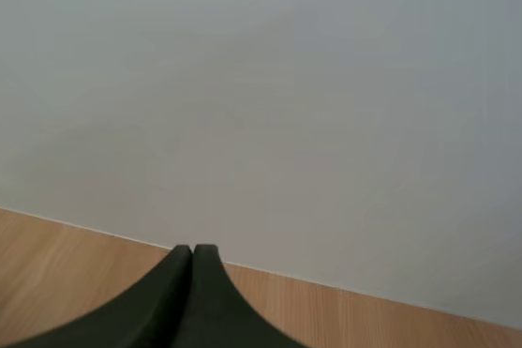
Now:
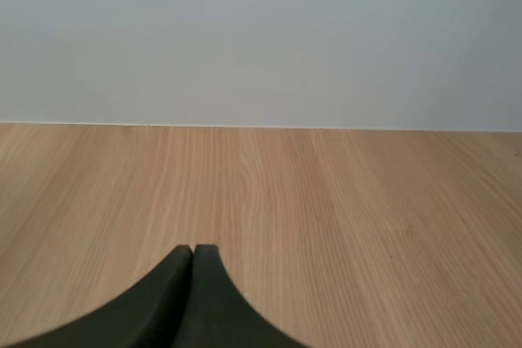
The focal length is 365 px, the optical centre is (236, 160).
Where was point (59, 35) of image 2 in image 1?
[120, 167]
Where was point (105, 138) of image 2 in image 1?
[142, 261]
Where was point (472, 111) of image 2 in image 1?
[510, 306]
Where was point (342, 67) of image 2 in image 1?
[381, 244]
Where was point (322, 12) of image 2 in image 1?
[371, 199]
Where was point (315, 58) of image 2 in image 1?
[356, 232]
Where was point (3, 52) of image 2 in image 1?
[67, 170]
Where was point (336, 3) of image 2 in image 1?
[387, 195]
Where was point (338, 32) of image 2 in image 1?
[383, 217]
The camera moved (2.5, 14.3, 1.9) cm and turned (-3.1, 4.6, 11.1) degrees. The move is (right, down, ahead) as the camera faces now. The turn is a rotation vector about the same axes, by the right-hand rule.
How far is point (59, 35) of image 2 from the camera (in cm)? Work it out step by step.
Same point in image 1: (120, 167)
Lens distortion: small
Corrected for the turn = (120, 167) rotated by (3.1, -4.6, -11.1) degrees = (89, 173)
Shift in y = 173 - 35 = 138 px
Pixels from centre = 173 - 160 = 13 px
Depth = (focal length * move down - pixels from centre * move ahead) / shift = (365 * 14.3 - 13 * 1.9) / 138 = (5219.5 - 24.7) / 138 = 5194.8 / 138 = 37.6 cm
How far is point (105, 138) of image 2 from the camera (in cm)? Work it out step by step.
Same point in image 1: (142, 261)
Lens distortion: small
Corrected for the turn = (142, 261) rotated by (3.1, -4.6, -11.1) degrees = (132, 261)
Shift in y = 261 - 138 = 123 px
Pixels from centre = 261 - 160 = 101 px
Depth = (focal length * move down - pixels from centre * move ahead) / shift = (365 * 14.3 - 101 * 1.9) / 123 = (5219.5 - 191.9) / 123 = 5027.6 / 123 = 40.9 cm
